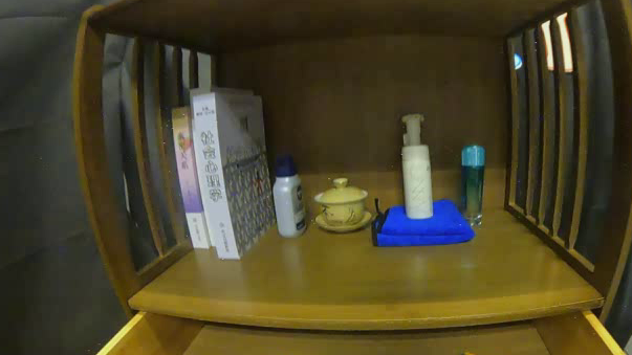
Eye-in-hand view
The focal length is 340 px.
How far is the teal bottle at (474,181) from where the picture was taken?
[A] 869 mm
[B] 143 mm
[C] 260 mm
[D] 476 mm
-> D
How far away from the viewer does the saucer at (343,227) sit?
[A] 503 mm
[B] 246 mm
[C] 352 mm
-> A
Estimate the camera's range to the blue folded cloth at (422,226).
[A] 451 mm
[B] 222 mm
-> A
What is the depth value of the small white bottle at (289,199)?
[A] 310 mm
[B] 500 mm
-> B
